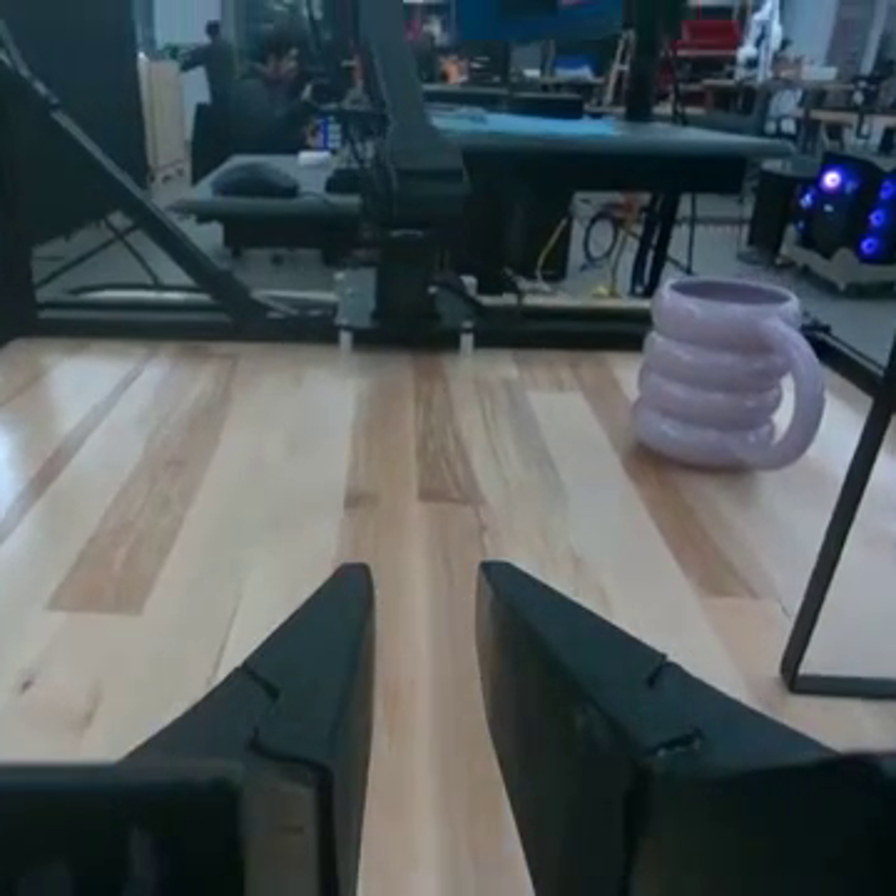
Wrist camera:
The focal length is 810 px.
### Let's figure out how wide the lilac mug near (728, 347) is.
10.6 centimetres

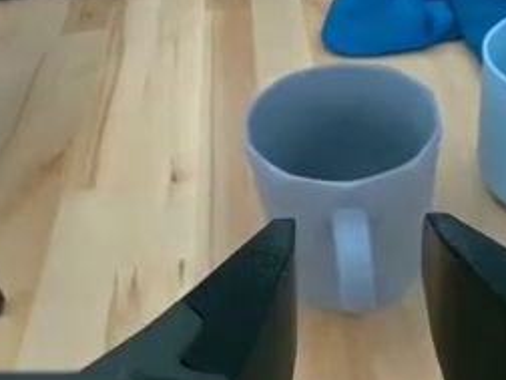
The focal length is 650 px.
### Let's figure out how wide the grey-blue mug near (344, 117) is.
7.7 centimetres

